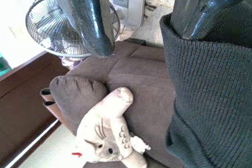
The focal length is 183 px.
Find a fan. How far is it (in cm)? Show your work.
Position in the image: (59, 27)
Edge pixels: (33, 2), (68, 57)
Size in pixels = √((68 − 33)² + (57 − 2)²) = 65 px
Physical size ≈ 25.1 cm
Depth = focal length × physical size ÷ size in pixels = 183 × 25.1 ÷ 65 = 70.7 cm
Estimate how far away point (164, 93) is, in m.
0.624
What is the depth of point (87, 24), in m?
0.066
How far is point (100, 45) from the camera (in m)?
0.078
